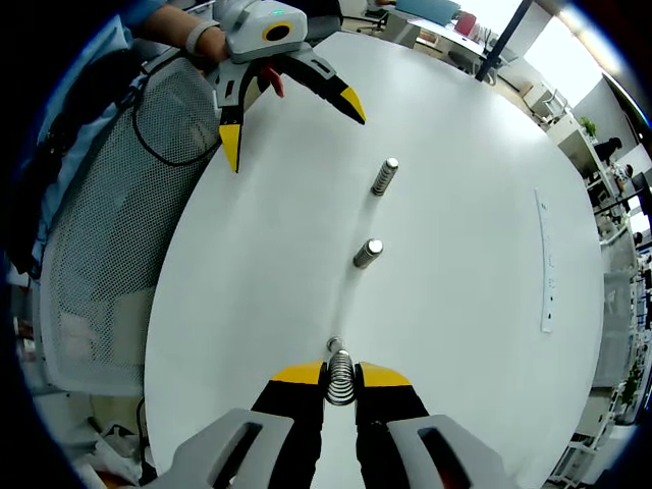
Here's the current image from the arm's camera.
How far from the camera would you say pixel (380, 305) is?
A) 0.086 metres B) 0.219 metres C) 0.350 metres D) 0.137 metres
B) 0.219 metres
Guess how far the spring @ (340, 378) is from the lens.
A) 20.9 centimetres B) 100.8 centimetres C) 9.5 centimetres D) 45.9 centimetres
C) 9.5 centimetres
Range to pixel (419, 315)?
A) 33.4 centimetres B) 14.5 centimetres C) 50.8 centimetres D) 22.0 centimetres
D) 22.0 centimetres
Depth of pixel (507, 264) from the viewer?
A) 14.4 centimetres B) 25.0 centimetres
B) 25.0 centimetres
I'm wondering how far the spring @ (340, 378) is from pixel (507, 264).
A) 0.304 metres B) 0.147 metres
A) 0.304 metres
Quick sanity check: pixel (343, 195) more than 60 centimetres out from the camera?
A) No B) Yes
A) No
